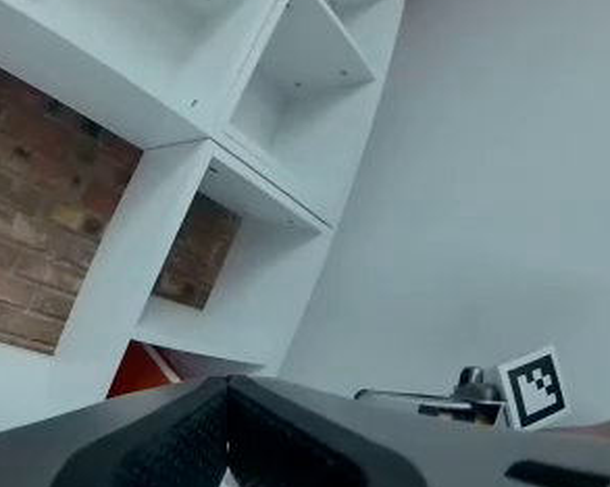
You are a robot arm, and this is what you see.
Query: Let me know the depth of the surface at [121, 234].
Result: 415 mm.
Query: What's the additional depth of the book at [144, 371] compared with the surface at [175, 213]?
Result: 95 mm.
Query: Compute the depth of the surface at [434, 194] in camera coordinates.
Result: 854 mm.
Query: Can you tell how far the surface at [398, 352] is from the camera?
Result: 758 mm.
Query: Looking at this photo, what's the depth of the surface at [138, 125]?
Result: 392 mm.
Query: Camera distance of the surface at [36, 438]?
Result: 49 mm.
